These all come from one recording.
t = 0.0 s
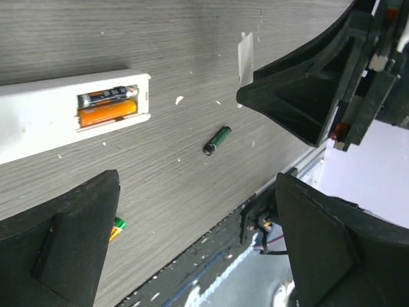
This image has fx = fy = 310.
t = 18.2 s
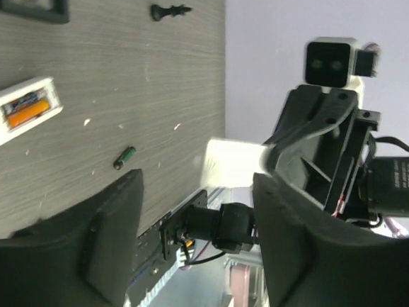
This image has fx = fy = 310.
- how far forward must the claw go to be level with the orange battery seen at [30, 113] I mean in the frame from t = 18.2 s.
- Estimated 10.8 centimeters.
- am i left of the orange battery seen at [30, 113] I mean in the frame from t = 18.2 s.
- no
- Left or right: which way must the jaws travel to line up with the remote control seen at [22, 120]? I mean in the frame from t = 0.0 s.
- I'd say left.
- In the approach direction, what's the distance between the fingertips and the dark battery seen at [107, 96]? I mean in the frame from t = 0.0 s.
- 6.4 centimeters ahead.
